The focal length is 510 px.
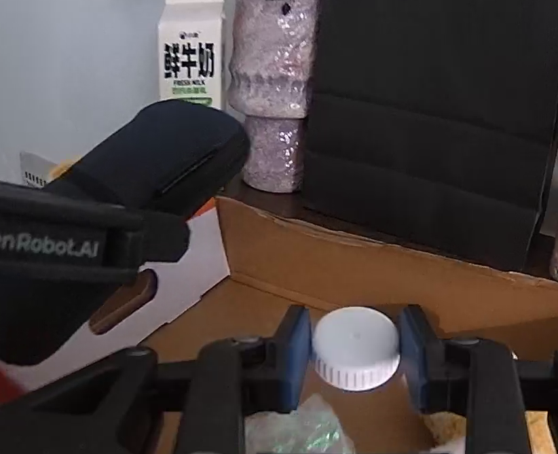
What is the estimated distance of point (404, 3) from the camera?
0.435 meters

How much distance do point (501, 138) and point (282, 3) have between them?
0.867ft

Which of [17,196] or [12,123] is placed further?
[12,123]

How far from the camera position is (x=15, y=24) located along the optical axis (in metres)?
1.080

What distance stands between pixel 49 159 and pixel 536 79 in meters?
1.088

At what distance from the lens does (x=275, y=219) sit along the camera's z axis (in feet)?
1.236

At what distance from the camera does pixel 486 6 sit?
38.6cm

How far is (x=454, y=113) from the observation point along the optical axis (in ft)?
1.427

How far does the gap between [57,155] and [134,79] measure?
37.7 centimetres

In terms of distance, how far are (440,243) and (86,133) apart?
31.24 inches

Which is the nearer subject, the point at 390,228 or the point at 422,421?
the point at 422,421

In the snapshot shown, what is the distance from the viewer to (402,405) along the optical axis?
289 mm

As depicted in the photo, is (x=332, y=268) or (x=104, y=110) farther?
(x=104, y=110)

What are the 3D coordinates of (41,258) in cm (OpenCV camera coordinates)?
(-6.1, 0.9, 11.8)

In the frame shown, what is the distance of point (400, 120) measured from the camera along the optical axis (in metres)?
0.472

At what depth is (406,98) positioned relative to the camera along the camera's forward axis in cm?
46.2

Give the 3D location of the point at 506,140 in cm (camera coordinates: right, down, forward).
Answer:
(20.0, -7.6, 41.0)

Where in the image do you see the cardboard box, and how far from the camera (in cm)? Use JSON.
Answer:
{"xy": [354, 259], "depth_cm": 35.2}
